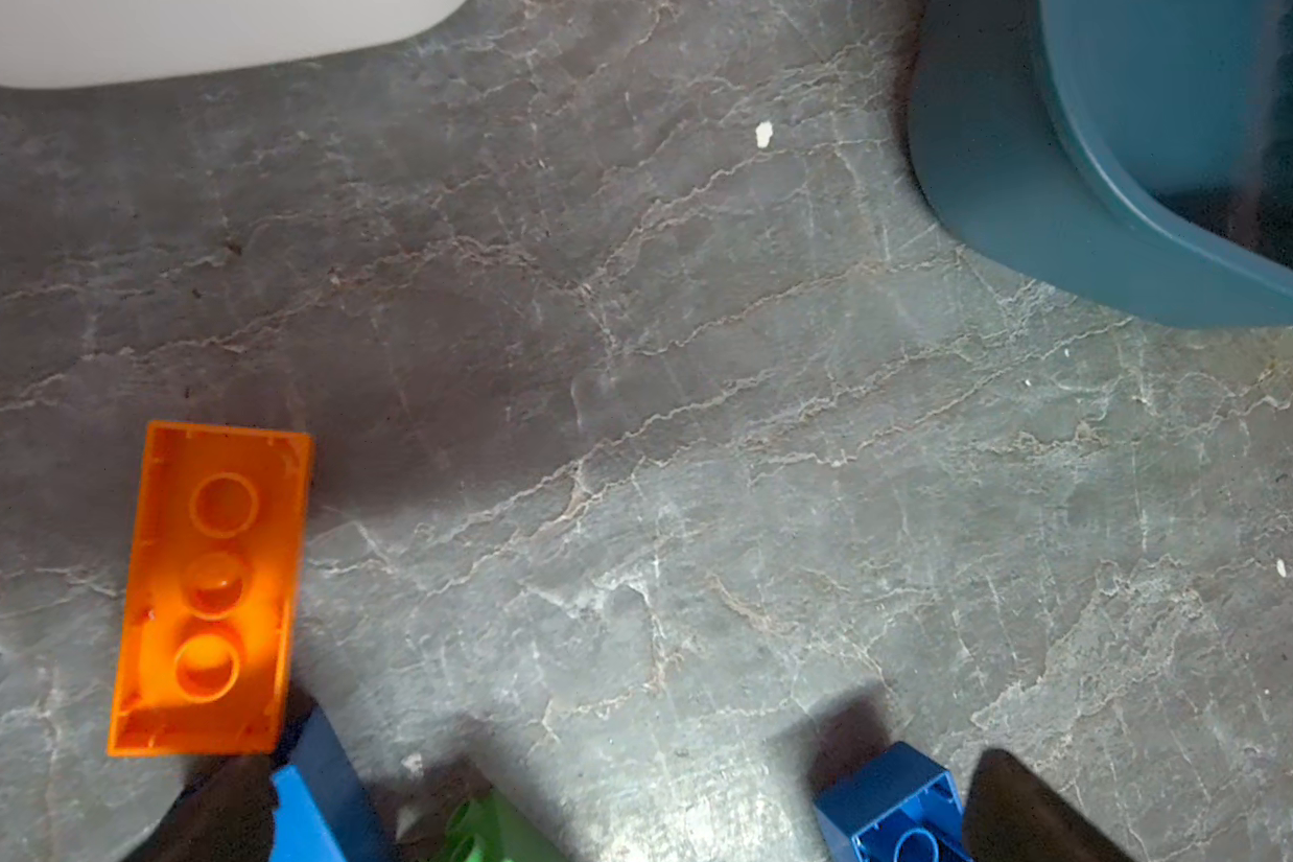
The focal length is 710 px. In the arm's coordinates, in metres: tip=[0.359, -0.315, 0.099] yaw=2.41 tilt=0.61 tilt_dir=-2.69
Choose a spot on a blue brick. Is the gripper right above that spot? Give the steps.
Blue brick: at (319, 855)
Going straight down, the gripper lands at: (524, 641)
Error right in the image ≈ -0.044 m
Error up in the image ≈ -0.029 m
Image right, in the arm's axes = (cos(yaw), sin(yaw)) = (cos(2.41), sin(2.41)) = (-0.744, 0.668)
Image up, in the arm's axes = (-sin(yaw), cos(yaw)) = (-0.668, -0.744)
Move = error right · image right + error up · image up = -0.044 · (-0.744, 0.668) + (-0.029) · (-0.668, -0.744) = (0.052, -0.008) m
New position = tip + move = (0.359, -0.315) + (0.052, -0.008) = (0.411, -0.323) m
Length of the move = √(0.052² + (-0.008)²) = 0.053 m
Lined up (within 0.02 m)? 0.053 ≥ 0.02, so no
